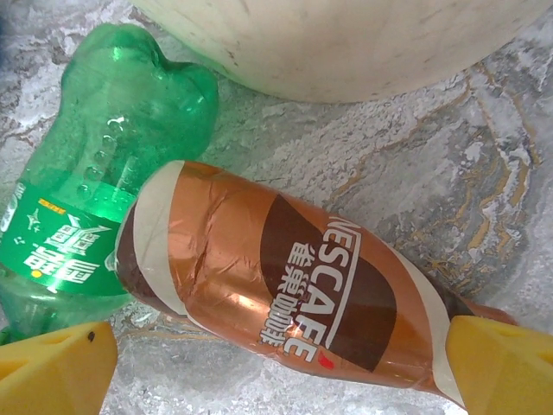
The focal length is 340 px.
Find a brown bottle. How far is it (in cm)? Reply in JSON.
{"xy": [275, 274], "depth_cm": 9.7}
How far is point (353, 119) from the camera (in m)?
0.155
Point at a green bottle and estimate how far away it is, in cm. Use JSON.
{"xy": [139, 111], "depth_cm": 11.7}
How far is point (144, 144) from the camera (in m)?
0.121
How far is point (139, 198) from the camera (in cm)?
10.4
